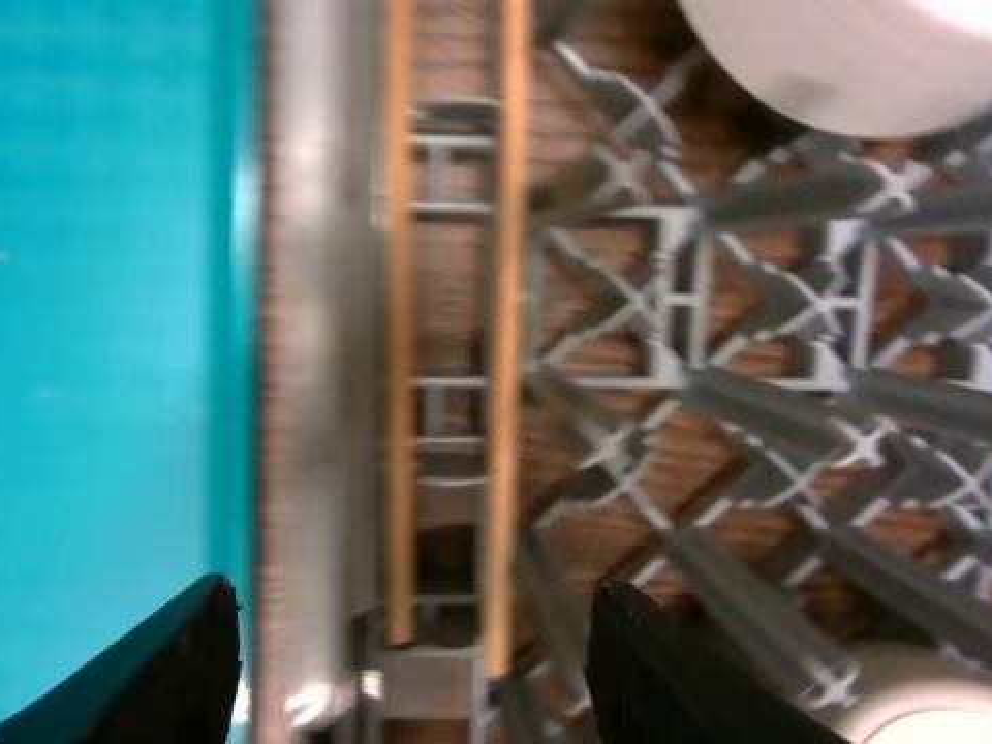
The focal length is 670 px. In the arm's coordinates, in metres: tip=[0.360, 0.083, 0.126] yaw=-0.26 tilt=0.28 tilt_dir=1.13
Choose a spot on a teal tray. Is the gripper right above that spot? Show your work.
Teal tray: pixel (7, 143)
Where the gripper would land: (395, 436)
Offset right in the picture: about -0.119 m
Offset up in the picture: about 0.086 m
Picture right, in the arm's axes = (cos(yaw), sin(yaw)) = (cos(-0.26), sin(-0.26)) = (0.966, -0.257)
Picture up, in the arm's axes = (-sin(yaw), cos(yaw)) = (0.257, 0.966)
Move = offset right * picture right + offset up * picture up = -0.119 * (0.966, -0.257) + 0.086 * (0.257, 0.966) = (-0.093, 0.114) m
Goal = tip + move = (0.360, 0.083) + (-0.093, 0.114) = (0.267, 0.197) m
Length of the move = sqrt((-0.093)^2 + 0.114^2) = 0.147 m
Lined up (within 0.02 m)? 0.147 >= 0.02, so no
